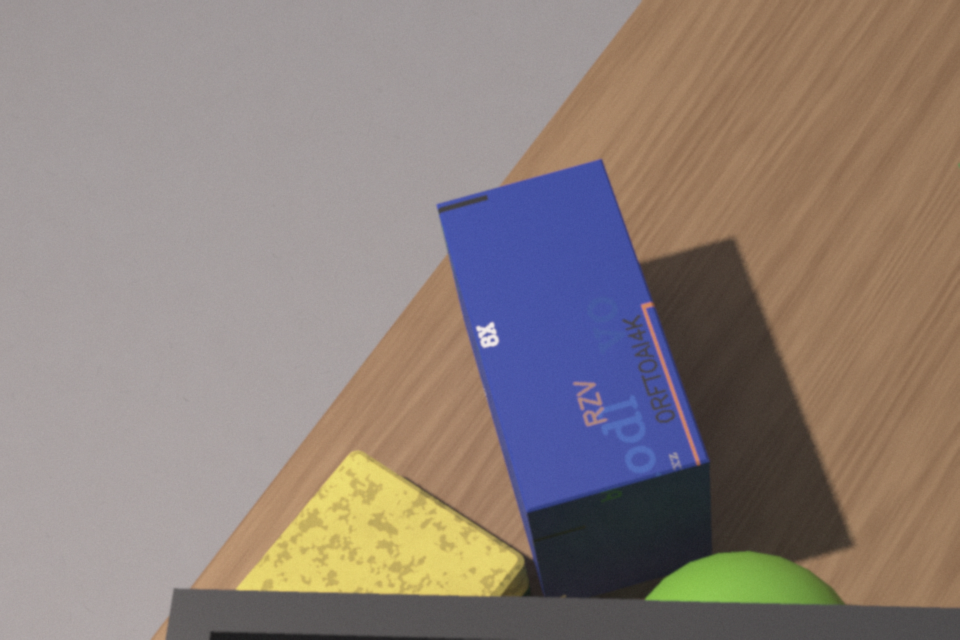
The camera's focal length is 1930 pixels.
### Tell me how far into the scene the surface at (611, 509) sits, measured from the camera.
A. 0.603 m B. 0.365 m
A

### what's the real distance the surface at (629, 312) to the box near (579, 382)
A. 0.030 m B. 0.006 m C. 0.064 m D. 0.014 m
A

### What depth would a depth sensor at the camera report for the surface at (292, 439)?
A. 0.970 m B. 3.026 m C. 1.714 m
C

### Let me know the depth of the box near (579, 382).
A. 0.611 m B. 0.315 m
A

